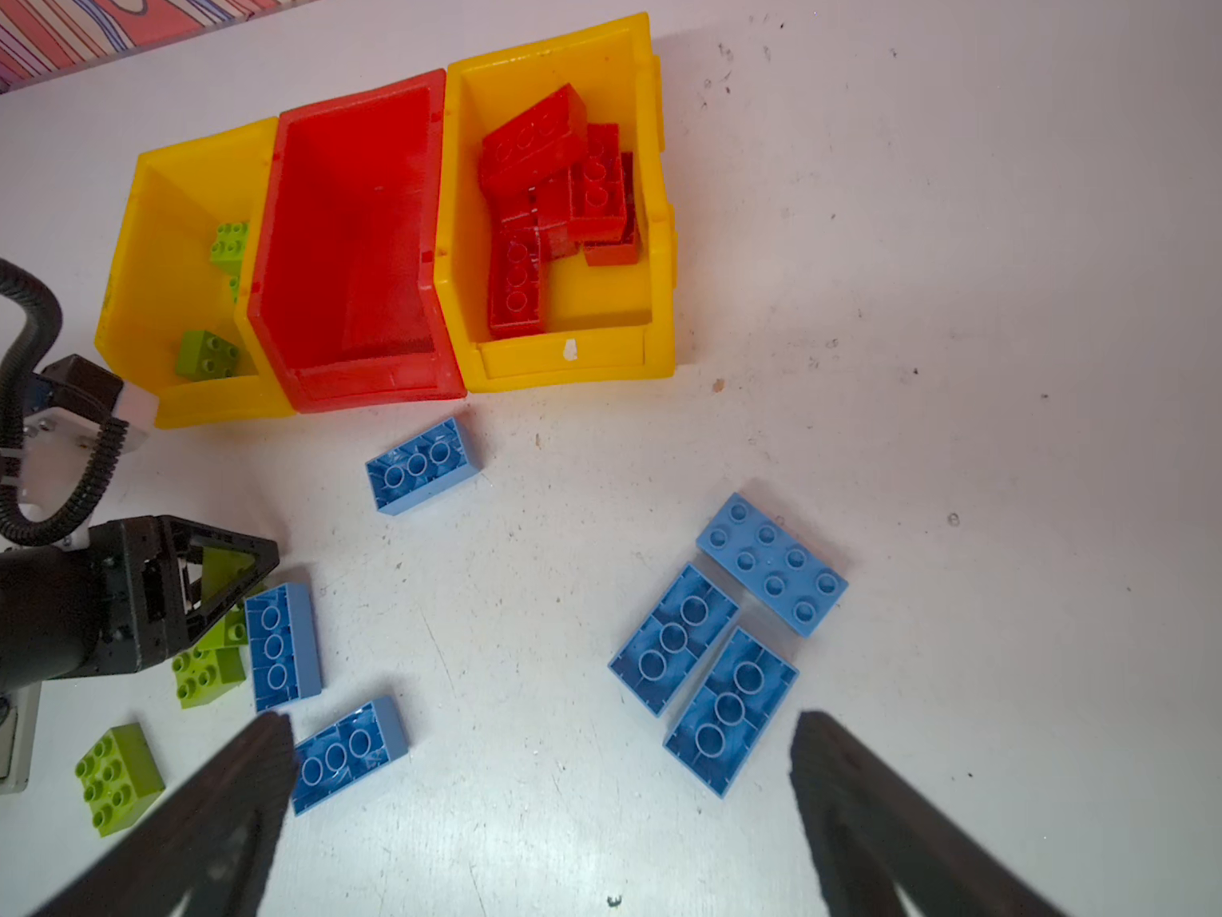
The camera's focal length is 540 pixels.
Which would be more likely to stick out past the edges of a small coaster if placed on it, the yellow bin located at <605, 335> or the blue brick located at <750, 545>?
the yellow bin
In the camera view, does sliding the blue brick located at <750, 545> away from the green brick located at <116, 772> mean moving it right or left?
right
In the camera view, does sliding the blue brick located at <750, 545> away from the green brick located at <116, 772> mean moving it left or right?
right
